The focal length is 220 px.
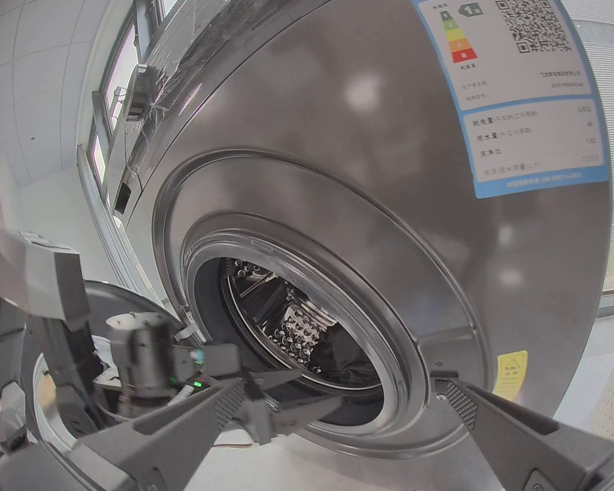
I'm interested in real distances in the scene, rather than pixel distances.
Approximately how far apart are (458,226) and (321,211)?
7.6 centimetres

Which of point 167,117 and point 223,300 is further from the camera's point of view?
point 223,300

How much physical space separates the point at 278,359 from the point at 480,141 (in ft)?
1.44

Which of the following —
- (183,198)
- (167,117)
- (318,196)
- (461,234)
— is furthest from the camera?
(183,198)

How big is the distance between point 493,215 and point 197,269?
0.28m

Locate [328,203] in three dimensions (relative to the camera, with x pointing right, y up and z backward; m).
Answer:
(0.012, 0.024, -0.126)

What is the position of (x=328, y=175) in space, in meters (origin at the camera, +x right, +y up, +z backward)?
(0.011, 0.038, -0.115)

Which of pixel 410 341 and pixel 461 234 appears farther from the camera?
pixel 410 341

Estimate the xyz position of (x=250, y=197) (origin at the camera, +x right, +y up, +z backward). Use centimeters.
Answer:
(-4.2, 3.5, -16.2)

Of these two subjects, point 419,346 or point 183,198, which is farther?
point 183,198

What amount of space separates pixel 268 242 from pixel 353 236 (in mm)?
70

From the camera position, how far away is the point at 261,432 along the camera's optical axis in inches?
5.97

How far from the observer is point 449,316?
0.11m

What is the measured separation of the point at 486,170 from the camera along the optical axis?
0.07 metres

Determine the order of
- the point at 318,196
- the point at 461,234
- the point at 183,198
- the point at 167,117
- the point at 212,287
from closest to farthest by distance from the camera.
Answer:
the point at 461,234, the point at 318,196, the point at 167,117, the point at 183,198, the point at 212,287

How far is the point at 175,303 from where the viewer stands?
0.36m

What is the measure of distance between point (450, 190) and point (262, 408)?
0.21 metres

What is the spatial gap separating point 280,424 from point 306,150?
219mm

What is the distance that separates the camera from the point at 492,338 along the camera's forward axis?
0.302ft

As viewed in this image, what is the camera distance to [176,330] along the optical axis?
1.103 ft

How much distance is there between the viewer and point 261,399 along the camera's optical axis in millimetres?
161

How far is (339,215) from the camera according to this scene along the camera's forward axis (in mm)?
125

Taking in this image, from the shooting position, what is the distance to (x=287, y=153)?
0.12 meters
